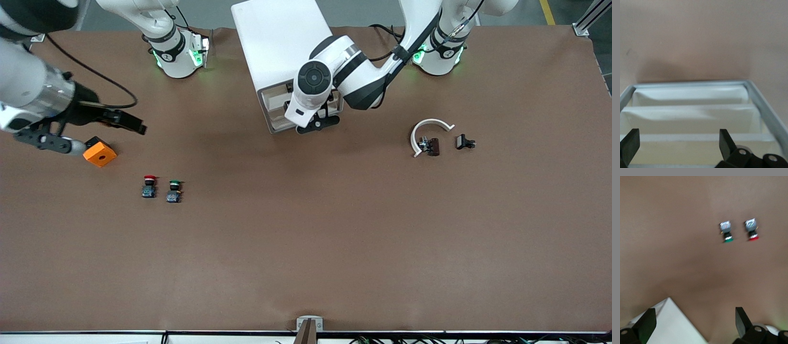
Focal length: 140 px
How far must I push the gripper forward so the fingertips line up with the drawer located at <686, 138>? 18 millimetres
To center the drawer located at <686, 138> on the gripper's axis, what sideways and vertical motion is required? 9 millimetres to the right / 11 millimetres down
